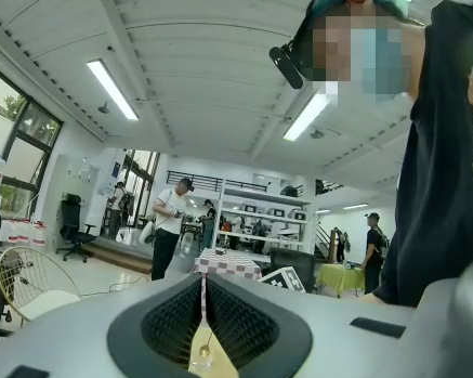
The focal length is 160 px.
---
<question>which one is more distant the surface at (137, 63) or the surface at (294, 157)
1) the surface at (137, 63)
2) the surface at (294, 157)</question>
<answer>2) the surface at (294, 157)</answer>
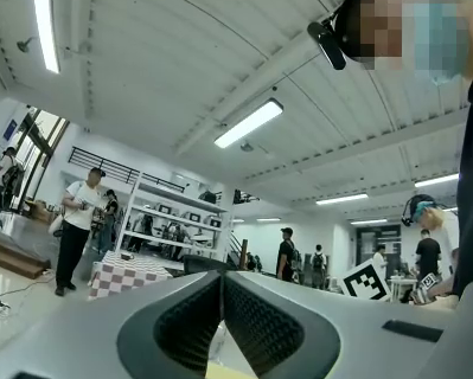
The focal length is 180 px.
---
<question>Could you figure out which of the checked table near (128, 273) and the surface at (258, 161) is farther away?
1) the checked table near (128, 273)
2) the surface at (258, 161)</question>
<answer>2) the surface at (258, 161)</answer>
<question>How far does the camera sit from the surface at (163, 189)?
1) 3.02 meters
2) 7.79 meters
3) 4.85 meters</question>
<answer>1) 3.02 meters</answer>
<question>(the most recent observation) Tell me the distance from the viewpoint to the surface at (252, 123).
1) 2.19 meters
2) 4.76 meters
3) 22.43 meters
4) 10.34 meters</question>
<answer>1) 2.19 meters</answer>
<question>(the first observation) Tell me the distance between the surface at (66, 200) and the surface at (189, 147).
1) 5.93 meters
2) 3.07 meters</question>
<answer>2) 3.07 meters</answer>
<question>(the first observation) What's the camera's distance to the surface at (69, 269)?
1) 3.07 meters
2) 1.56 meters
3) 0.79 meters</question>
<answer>2) 1.56 meters</answer>
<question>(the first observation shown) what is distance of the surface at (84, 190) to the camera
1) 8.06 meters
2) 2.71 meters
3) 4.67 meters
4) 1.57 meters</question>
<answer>2) 2.71 meters</answer>
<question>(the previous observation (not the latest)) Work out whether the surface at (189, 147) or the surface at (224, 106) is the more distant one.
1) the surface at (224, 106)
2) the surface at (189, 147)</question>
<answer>2) the surface at (189, 147)</answer>
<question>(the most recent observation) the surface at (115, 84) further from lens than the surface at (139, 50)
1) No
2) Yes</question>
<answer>2) Yes</answer>
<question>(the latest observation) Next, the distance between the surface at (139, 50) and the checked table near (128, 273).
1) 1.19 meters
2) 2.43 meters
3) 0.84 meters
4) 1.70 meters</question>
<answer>2) 2.43 meters</answer>
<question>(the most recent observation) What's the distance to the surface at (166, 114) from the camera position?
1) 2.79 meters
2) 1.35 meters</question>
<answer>1) 2.79 meters</answer>
